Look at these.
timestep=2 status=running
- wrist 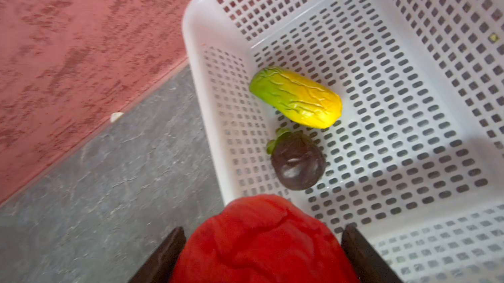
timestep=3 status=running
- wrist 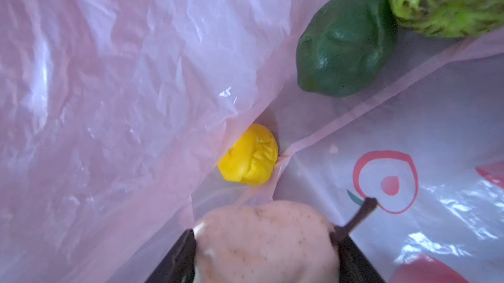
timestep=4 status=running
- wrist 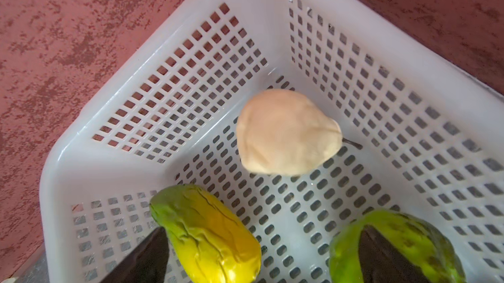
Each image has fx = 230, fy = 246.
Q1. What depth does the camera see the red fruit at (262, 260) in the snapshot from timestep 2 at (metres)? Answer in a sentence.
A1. The red fruit at (262, 260) in the snapshot from timestep 2 sits about 0.068 m away.

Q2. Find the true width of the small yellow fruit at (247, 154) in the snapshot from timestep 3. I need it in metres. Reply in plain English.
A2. The small yellow fruit at (247, 154) in the snapshot from timestep 3: about 0.060 m.

